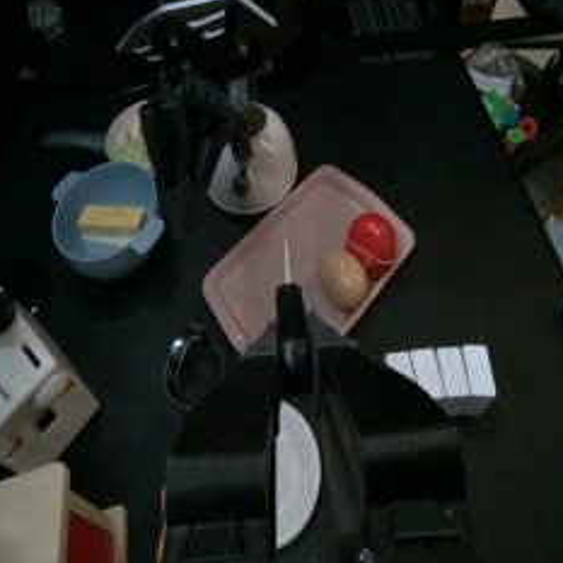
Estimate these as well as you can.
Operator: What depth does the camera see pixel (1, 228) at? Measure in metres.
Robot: 0.502m.
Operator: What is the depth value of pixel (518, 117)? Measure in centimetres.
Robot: 93.5cm.
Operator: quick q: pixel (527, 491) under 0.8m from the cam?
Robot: Yes.
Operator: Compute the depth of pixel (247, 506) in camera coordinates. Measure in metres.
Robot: 0.070m.
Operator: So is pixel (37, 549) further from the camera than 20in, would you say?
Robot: No.
